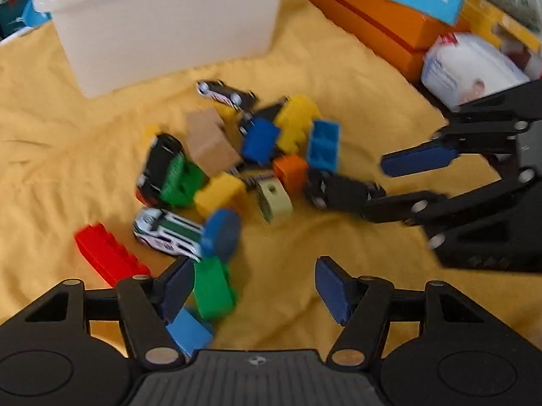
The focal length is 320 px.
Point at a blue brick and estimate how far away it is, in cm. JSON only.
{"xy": [324, 145], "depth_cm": 24.9}
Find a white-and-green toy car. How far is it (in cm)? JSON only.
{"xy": [168, 232], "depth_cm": 20.2}
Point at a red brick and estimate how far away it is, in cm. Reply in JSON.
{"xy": [109, 257], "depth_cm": 18.3}
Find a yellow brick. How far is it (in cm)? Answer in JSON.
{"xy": [295, 122], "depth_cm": 25.2}
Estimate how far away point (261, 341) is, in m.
0.176
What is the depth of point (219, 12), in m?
0.286
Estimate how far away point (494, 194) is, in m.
0.105
